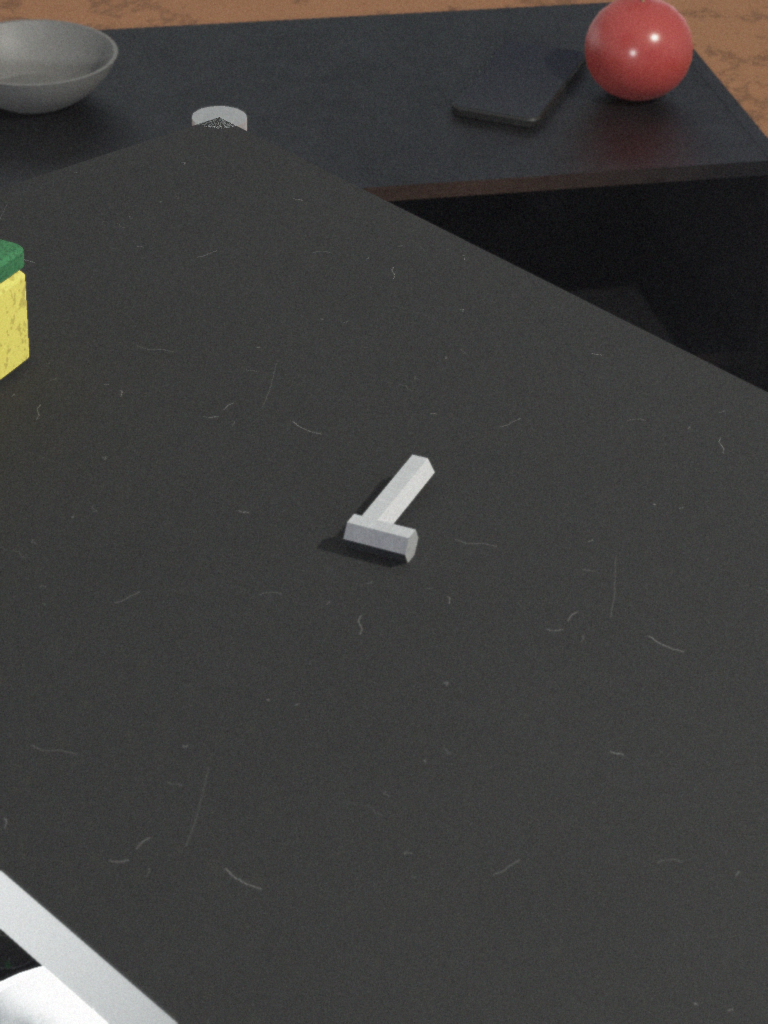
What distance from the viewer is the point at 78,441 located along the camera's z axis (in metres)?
0.597

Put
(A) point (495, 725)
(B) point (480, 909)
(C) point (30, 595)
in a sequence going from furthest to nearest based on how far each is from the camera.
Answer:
(C) point (30, 595)
(A) point (495, 725)
(B) point (480, 909)

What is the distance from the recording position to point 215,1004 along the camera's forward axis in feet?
1.442

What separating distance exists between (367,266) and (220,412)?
8.7 centimetres

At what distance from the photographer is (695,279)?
2028 mm

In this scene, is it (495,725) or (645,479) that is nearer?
(495,725)

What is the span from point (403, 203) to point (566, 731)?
5.415 ft

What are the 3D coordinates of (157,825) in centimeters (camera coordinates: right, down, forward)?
(-4.3, 5.9, 48.0)

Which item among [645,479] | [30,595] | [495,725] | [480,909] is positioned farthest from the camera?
[645,479]

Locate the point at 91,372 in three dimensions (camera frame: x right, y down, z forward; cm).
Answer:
(-7.2, -3.4, 62.5)

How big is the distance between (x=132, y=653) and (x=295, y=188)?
0.748 feet

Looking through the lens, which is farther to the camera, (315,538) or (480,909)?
(315,538)

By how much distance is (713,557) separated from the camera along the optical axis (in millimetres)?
563

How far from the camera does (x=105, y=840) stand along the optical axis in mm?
475

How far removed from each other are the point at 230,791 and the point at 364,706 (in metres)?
0.038

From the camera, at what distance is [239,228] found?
2.280 feet

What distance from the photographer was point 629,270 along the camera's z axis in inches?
80.23

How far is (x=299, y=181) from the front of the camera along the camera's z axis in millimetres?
721

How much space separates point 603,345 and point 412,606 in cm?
12.9

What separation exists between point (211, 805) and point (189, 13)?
150.72 inches

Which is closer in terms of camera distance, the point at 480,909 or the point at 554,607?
the point at 480,909

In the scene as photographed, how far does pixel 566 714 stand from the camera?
513 mm

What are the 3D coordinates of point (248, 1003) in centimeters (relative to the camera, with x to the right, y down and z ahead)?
(-2.4, 8.5, 44.0)
